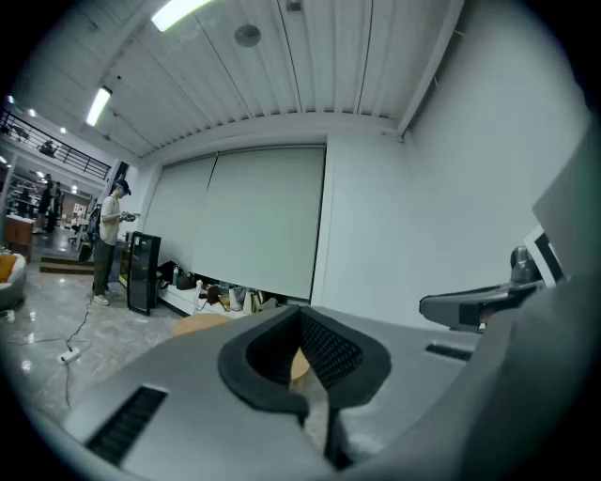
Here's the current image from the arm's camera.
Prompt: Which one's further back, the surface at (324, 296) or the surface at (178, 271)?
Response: The surface at (178, 271).

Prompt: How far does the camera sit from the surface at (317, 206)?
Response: 5.5ft.

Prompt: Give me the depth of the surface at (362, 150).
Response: 5.0ft.

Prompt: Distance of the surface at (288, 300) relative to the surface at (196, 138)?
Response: 10.3ft.

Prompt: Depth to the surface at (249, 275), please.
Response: 5.4ft.

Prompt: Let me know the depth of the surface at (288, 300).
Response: 5.9ft.

